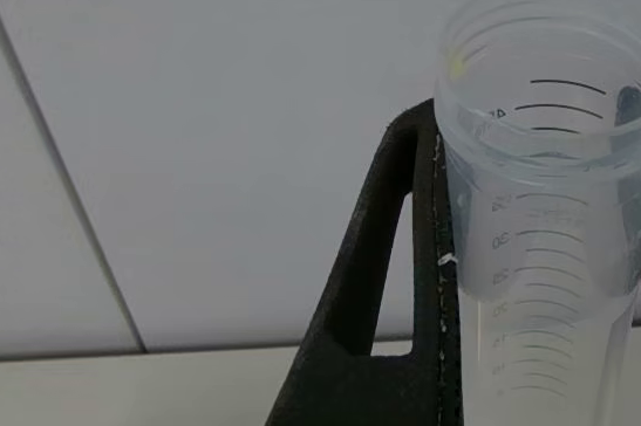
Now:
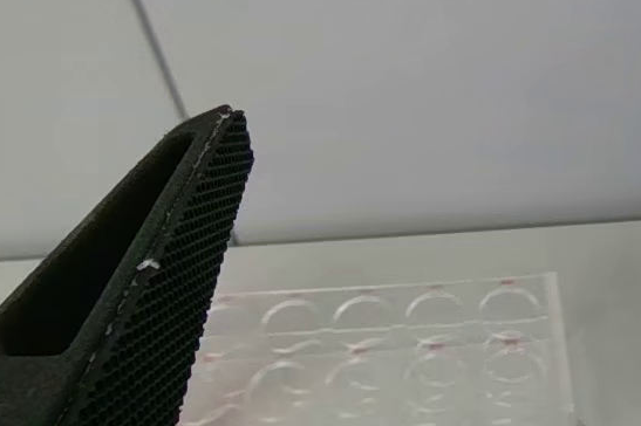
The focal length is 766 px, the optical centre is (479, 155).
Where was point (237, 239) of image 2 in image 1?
[146, 348]
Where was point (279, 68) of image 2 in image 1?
[207, 184]
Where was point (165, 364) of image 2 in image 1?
on the gripper
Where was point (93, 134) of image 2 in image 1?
out of view
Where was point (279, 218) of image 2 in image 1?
[197, 328]
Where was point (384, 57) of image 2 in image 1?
[330, 177]
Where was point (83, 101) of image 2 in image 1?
out of view
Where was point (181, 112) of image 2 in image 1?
[86, 226]
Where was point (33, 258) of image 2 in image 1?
out of view
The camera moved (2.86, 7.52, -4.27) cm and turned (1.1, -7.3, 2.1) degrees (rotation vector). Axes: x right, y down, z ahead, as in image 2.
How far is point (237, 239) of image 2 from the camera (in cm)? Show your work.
In image 1: (146, 348)
Lens distortion: small
Corrected for the turn = (146, 348) rotated by (-1.1, 7.3, -2.1) degrees = (262, 365)
Parallax in y = 365 − 239 = 126 px
Pixels from centre = 365 − 155 = 210 px
Depth = (focal length × move down − pixels from centre × move ahead) ÷ parallax = (766 × 7.52 − 210 × (-4.27)) ÷ 126 = (5760.32 − (-896.7)) ÷ 126 = 6657.02 ÷ 126 = 52.8 cm
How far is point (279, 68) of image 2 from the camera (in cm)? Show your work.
In image 1: (207, 184)
Lens distortion: small
Corrected for the turn = (207, 184) rotated by (-1.1, 7.3, -2.1) degrees = (314, 205)
Parallax in y = 205 − 68 = 137 px
Pixels from centre = 205 − 155 = 50 px
Depth = (focal length × move down − pixels from centre × move ahead) ÷ parallax = (766 × 7.52 − 50 × (-4.27)) ÷ 137 = (5760.32 − (-213.5)) ÷ 137 = 5973.82 ÷ 137 = 43.6 cm
